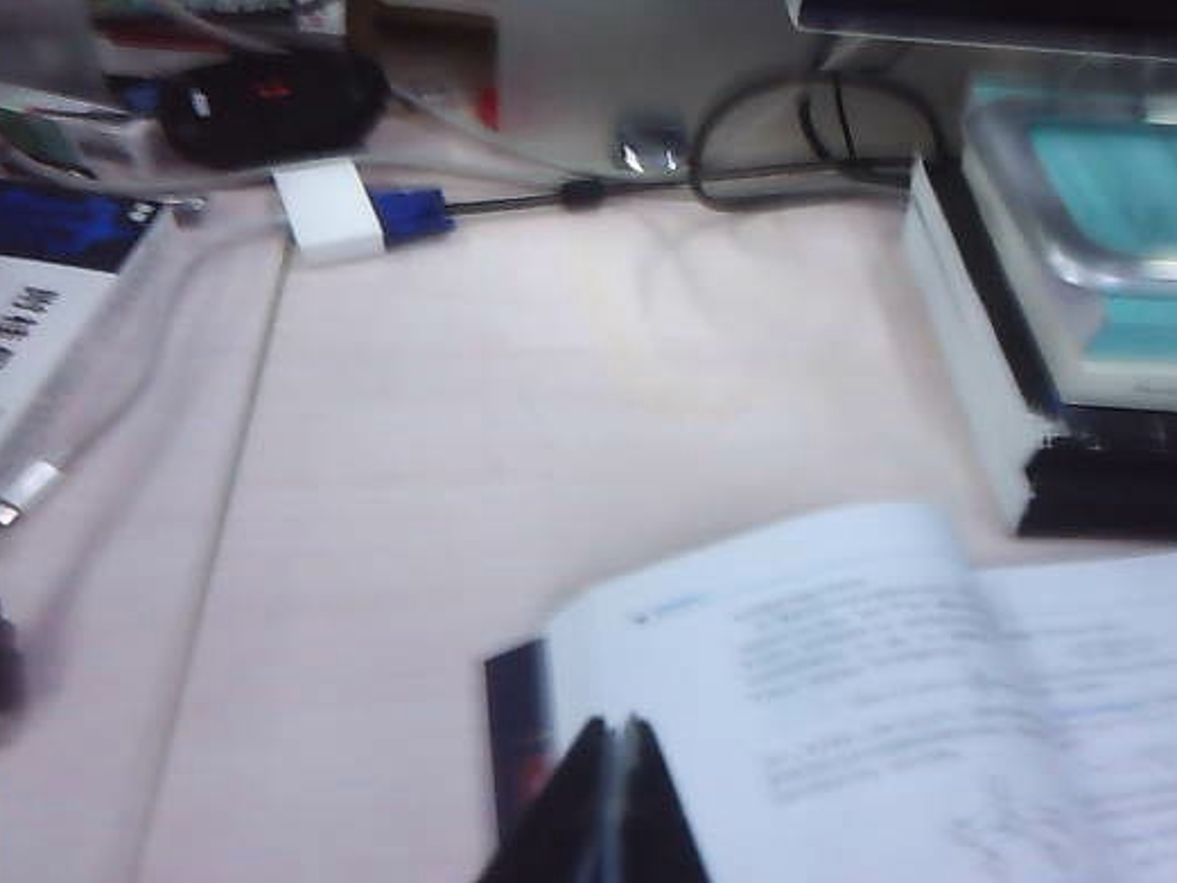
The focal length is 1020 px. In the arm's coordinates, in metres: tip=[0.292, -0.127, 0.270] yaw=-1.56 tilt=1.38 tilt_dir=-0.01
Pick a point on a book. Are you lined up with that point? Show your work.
Book: at (949, 703)
Where the gripper would land if lowered vertically: below the image
Offset right in the image ≈ 0.099 m
Offset up in the image ≈ 0.119 m
Image right, in the arm's axes = (cos(yaw), sin(yaw)) = (cos(-1.56), sin(-1.56)) = (0.011, -1.000)
Image up, in the arm's axes = (-sin(yaw), cos(yaw)) = (1.000, 0.011)
Move = offset right × image right + offset up × image up = 0.099 × (0.011, -1.000) + 0.119 × (1.000, 0.011) = (0.120, -0.098) m
New position = tip + move = (0.292, -0.127) + (0.120, -0.098) = (0.412, -0.225) m
Length of the move = √(0.120² + (-0.098)²) = 0.155 m
Lined up (within 0.02 m)? 0.155 ≥ 0.02, so no
